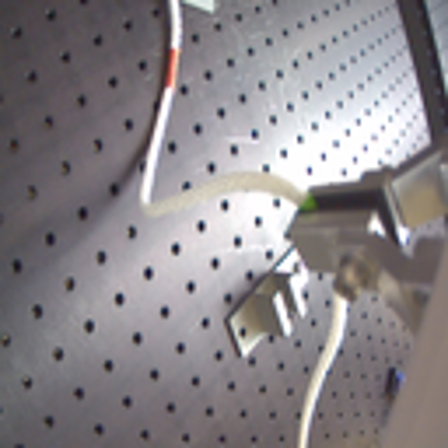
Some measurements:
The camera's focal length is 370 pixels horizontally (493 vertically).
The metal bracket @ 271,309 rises 2.8 cm from the table.
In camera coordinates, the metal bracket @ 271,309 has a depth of 28.3 cm.
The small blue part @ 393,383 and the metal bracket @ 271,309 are 25.5 cm apart.
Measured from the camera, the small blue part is 42.8 cm away.
